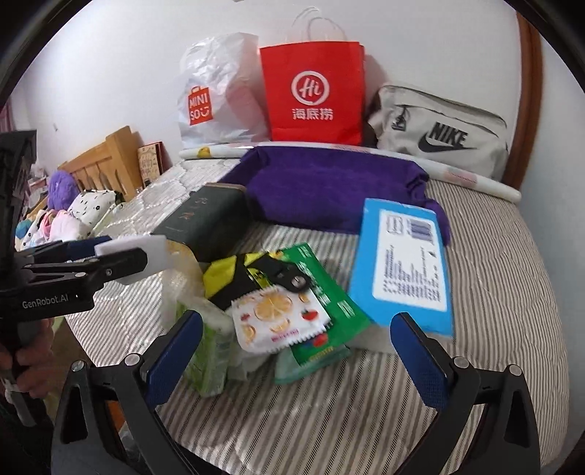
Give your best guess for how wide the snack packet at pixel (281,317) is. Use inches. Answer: Somewhere near 2.6 inches.
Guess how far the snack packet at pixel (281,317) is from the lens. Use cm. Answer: The camera is 15.2 centimeters from the snack packet at pixel (281,317).
